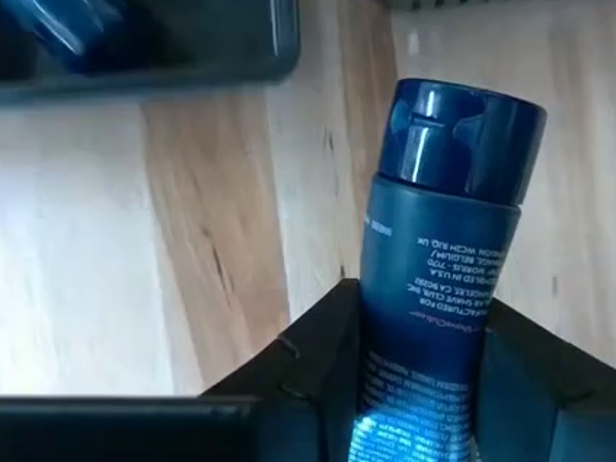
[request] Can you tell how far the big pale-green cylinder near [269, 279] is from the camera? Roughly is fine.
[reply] I can't see the big pale-green cylinder here.
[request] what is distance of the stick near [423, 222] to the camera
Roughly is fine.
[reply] I don't see a stick.
[request] pixel [188, 107] further than 9cm from cam
Return a boolean.
[reply] true
[request] How far away does pixel [162, 133] sit from the point where this was shot? Roughly is fine.
[reply] 17cm
[request] Can you measure pixel [575, 353] to the dark blue tube near [446, 225]? Roughly is fine.
[reply] 3cm
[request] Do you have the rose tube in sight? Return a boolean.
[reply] false
